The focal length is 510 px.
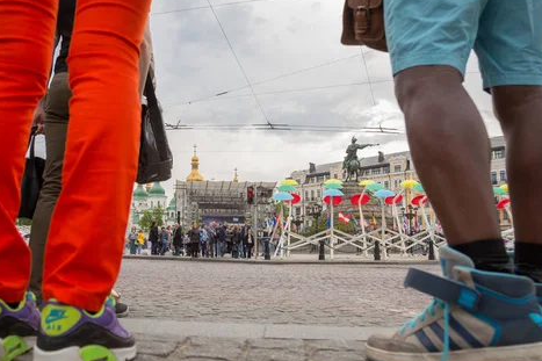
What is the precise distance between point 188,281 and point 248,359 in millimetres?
4682

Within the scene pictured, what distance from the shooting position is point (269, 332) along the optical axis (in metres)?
1.74

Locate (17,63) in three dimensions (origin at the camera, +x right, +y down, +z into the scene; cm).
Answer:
(-66, -31, 131)

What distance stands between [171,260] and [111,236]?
17.5 metres

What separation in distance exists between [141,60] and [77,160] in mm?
753

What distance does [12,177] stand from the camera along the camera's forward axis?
4.18 feet

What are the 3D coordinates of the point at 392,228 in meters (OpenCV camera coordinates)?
(7.38, 2.89, 31.35)

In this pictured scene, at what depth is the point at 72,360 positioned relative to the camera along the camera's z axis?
3.36ft

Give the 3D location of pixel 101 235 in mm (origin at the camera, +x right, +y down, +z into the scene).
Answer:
(-371, 120, 1107)

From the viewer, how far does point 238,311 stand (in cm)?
283

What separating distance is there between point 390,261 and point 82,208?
48.1ft

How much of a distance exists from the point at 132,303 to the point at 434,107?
100 inches

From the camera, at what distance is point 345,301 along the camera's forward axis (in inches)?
141

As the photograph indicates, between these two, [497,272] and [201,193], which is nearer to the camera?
[497,272]

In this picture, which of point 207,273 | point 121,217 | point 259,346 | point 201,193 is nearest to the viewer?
point 121,217

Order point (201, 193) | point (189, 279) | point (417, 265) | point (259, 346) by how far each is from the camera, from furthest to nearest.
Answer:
1. point (201, 193)
2. point (417, 265)
3. point (189, 279)
4. point (259, 346)

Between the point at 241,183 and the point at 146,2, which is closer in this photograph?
the point at 146,2

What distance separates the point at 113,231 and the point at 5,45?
23.5 inches

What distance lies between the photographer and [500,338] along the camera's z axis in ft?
3.71

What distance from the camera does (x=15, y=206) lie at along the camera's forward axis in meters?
1.27

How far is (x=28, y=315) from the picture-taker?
4.27ft

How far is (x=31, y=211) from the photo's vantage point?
223 cm

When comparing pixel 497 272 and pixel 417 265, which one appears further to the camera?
pixel 417 265
